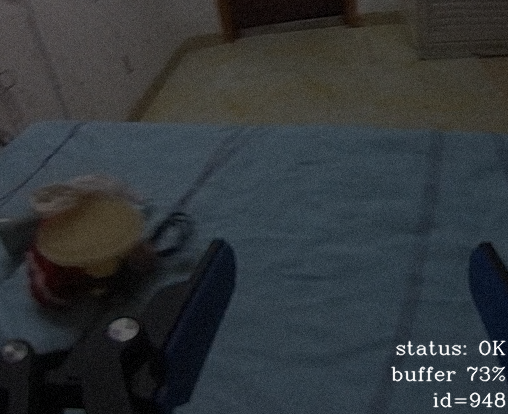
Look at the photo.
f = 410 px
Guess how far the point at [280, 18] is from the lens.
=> ~251 centimetres
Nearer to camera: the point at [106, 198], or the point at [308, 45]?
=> The point at [106, 198]
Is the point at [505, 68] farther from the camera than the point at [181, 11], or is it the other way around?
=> The point at [181, 11]
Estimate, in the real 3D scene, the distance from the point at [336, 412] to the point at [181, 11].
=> ~276 centimetres
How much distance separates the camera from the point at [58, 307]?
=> ~24 centimetres
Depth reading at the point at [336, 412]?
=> ~16 centimetres
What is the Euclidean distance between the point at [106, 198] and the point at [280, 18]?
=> ~259 centimetres
